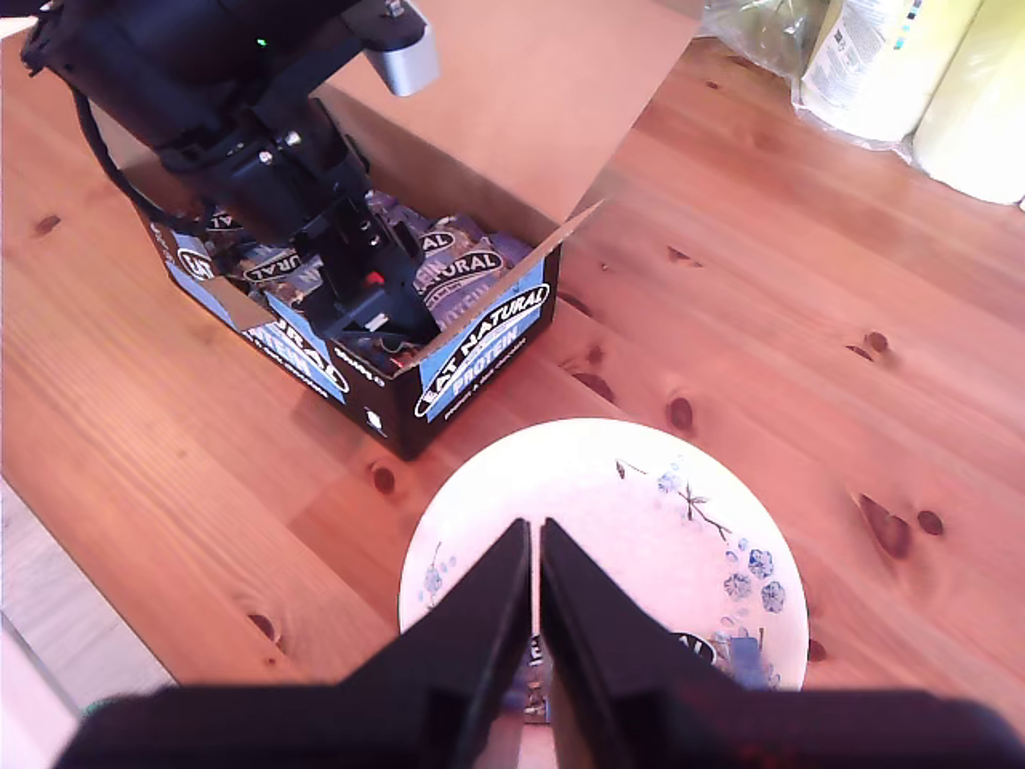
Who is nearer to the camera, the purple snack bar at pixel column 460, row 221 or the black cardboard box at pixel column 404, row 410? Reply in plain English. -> In the comparison between the purple snack bar at pixel column 460, row 221 and the black cardboard box at pixel column 404, row 410, the closer to the camera is the black cardboard box.
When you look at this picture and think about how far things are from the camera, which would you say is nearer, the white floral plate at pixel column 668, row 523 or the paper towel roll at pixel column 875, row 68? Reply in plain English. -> Between the white floral plate at pixel column 668, row 523 and the paper towel roll at pixel column 875, row 68, the one that comes first in depth is the white floral plate.
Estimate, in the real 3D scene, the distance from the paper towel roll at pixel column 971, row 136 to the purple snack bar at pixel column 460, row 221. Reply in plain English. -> The distance separating the paper towel roll at pixel column 971, row 136 and the purple snack bar at pixel column 460, row 221 is roughly 15 inches.
